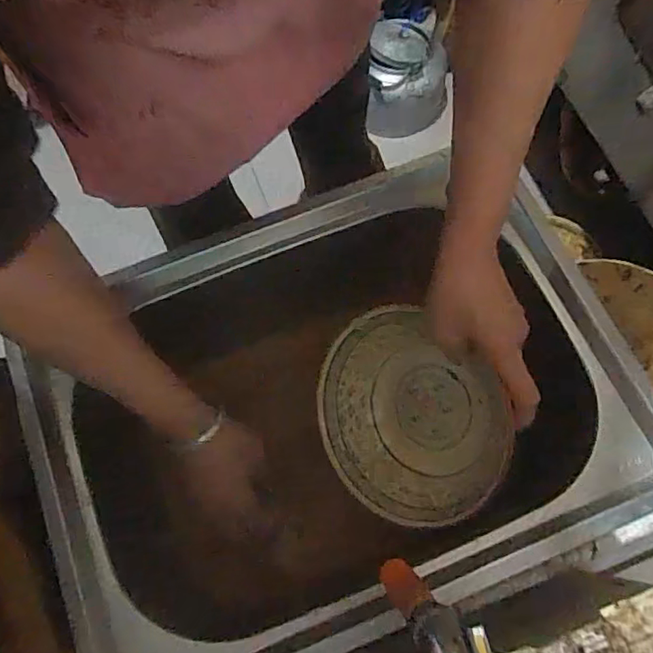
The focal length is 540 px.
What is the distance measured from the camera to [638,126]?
84.9 centimetres

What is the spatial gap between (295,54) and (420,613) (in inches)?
24.26

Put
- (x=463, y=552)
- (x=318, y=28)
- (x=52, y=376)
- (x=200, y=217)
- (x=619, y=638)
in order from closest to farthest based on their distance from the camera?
(x=619, y=638)
(x=463, y=552)
(x=52, y=376)
(x=318, y=28)
(x=200, y=217)

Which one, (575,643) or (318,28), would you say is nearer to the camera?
(575,643)

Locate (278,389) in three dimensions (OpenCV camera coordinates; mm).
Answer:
(-53, 70, 591)

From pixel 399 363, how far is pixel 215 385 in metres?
0.195

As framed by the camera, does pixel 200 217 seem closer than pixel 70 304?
No

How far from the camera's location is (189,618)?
49.0 centimetres

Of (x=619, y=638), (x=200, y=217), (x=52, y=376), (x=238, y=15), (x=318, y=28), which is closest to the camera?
(x=619, y=638)

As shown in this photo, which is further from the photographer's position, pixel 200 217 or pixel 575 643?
pixel 200 217

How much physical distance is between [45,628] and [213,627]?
0.600 feet

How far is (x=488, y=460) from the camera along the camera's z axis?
0.483 metres

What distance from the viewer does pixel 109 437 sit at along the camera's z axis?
54.8 centimetres

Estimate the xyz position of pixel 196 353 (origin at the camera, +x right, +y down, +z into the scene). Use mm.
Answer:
(-139, 30, 573)

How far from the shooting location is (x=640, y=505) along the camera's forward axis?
0.394 meters

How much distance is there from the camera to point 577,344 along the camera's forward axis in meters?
0.457

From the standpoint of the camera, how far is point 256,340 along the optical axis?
597mm

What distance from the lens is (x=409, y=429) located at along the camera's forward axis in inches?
21.01

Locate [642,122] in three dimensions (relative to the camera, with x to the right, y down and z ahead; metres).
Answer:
(0.474, -0.303, 0.842)

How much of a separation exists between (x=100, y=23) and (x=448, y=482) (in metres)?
0.489

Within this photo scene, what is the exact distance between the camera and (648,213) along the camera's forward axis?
0.914 m

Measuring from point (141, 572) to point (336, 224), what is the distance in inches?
14.98

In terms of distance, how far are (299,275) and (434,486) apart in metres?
0.271
